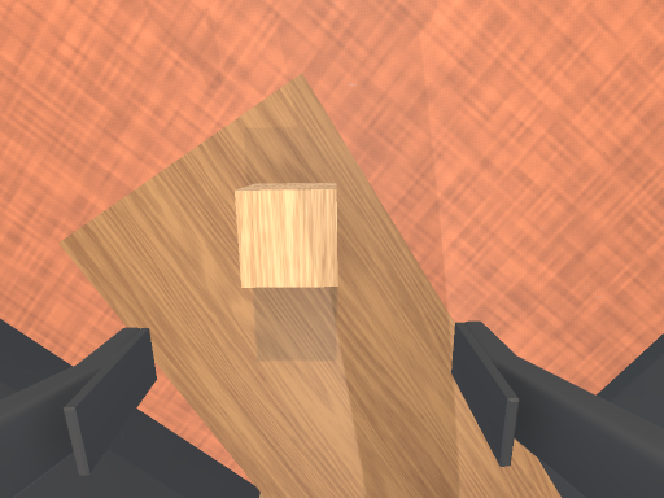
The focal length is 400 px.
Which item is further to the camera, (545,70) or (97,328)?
(97,328)

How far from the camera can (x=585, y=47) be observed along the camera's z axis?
24.0cm

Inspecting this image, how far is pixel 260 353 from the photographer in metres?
0.289

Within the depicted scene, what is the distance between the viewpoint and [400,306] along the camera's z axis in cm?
27.9

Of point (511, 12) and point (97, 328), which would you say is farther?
point (97, 328)

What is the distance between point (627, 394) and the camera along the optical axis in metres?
0.549

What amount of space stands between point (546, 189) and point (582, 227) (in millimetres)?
37

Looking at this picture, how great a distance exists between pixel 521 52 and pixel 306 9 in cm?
13.3

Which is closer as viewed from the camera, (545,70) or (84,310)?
(545,70)

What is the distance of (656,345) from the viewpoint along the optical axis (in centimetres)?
55.9

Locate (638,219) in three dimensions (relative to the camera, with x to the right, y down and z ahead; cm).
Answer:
(20.5, -1.9, 26.4)

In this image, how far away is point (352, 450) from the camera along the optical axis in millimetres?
307

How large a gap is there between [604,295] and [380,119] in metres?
0.198

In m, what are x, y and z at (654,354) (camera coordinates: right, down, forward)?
(0.451, 0.148, 0.554)

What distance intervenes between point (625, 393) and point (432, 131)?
53.4cm

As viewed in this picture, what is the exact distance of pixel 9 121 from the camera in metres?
0.254

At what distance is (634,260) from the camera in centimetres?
27.0
